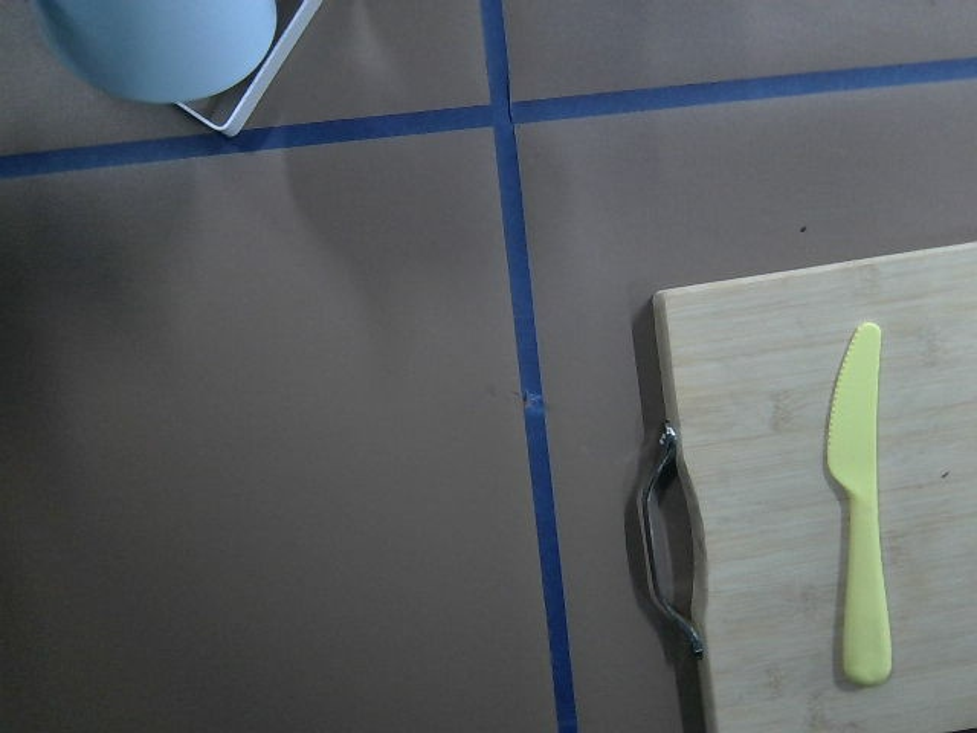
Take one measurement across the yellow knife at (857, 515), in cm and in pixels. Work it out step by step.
Real span ≈ 17.0 cm
Edges: (851, 335), (863, 685)
Span in the image = √((863 - 851)² + (685 - 335)²) = 350 px
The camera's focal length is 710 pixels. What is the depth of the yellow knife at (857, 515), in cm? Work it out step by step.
Distance from the camera = focal length · real span / span in the image = 710 · 17.0 / 350 = 34.5 cm
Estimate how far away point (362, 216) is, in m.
0.328
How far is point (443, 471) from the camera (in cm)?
34.0
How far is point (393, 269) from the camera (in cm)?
33.1
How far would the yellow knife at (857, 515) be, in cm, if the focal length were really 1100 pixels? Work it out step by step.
Distance from the camera = focal length · real span / span in the image = 1100 · 17.0 / 350 = 53.4 cm
